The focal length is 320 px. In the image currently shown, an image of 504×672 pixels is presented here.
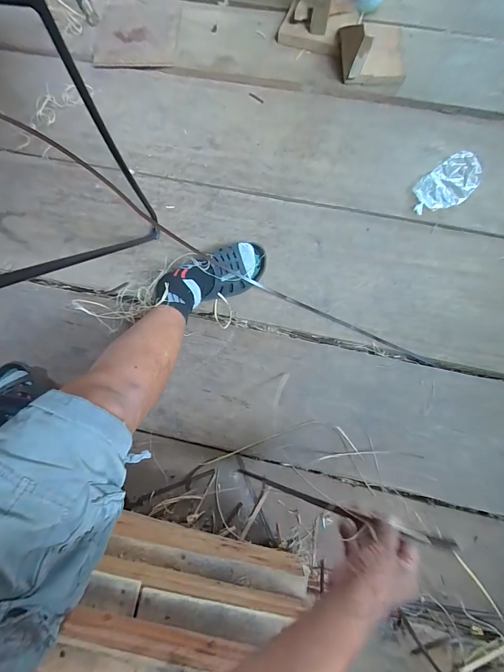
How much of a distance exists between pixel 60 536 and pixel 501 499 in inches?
28.99

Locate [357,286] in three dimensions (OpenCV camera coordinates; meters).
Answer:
(0.237, -0.110, 0.723)

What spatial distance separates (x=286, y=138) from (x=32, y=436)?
0.813 m

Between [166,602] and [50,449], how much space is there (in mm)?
233

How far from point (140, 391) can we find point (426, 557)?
607 mm

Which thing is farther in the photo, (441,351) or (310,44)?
(310,44)

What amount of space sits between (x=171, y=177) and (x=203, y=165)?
86 mm

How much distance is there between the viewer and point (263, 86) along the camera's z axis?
83.8cm

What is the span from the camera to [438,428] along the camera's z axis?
647 mm

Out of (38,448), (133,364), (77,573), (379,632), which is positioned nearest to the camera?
(38,448)

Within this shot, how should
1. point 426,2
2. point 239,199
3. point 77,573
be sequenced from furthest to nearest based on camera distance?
point 426,2
point 239,199
point 77,573

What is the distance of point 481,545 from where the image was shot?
0.611 metres

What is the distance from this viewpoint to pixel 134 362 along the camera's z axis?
0.433 meters

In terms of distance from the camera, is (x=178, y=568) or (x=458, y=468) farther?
(x=458, y=468)

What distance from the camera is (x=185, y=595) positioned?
1.265 ft

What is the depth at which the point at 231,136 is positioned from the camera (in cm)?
81.2

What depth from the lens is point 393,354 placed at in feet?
2.307

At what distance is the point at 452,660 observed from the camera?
560 millimetres

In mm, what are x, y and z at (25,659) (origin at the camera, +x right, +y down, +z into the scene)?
(-191, 272, 273)

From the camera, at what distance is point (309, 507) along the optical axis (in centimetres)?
62.8

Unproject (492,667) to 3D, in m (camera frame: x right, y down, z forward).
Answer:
(0.414, 0.571, 0.557)

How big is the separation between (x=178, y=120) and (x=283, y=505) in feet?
3.075

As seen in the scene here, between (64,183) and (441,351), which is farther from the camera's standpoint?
(64,183)
